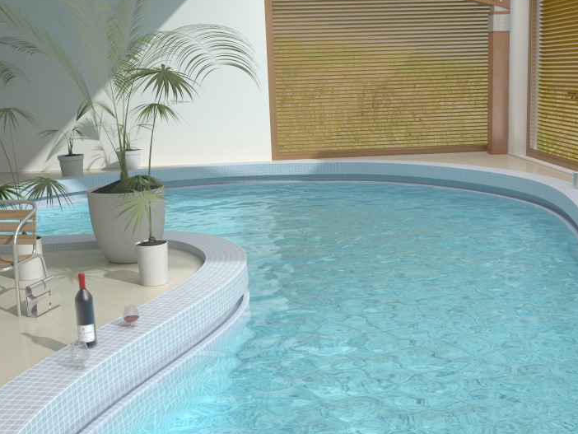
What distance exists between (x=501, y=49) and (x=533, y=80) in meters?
0.83

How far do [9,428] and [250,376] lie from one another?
1.60 meters

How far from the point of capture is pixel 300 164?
12443 mm

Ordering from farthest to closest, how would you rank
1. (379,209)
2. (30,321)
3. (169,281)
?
(379,209) → (169,281) → (30,321)

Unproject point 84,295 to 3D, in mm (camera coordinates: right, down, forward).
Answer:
(-1161, 445, 4243)

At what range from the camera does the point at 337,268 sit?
6971 mm

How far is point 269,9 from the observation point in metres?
12.9

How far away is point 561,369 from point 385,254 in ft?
10.3

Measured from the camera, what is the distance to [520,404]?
4.02 m

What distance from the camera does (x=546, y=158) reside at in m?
11.9

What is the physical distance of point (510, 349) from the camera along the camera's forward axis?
189 inches

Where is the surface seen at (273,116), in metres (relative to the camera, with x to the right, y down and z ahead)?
(-0.27, -1.83, 13.31)

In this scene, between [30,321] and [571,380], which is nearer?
[571,380]

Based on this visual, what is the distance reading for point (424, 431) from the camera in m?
3.78

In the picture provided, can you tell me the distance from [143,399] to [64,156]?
27.6ft

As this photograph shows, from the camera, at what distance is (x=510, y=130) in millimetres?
12895

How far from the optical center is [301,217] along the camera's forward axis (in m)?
9.52

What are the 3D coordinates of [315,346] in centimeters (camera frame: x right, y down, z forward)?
(19, 89, 504)

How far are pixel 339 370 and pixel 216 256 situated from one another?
2009mm

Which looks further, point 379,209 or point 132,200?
point 379,209

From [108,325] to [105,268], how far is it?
1.80 m

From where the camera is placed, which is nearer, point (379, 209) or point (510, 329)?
point (510, 329)

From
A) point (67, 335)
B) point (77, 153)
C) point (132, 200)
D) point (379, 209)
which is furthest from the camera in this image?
point (77, 153)
